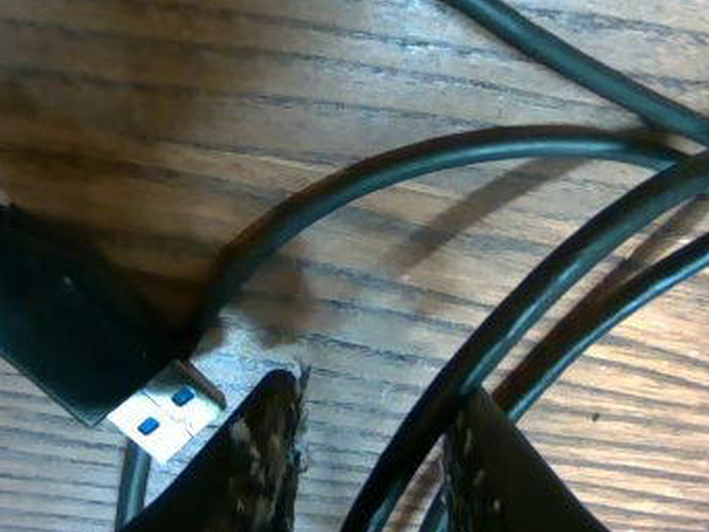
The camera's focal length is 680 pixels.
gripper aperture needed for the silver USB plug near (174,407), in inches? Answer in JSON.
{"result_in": 0.5}
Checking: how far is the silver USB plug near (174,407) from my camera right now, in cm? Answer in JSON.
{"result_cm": 9.4}
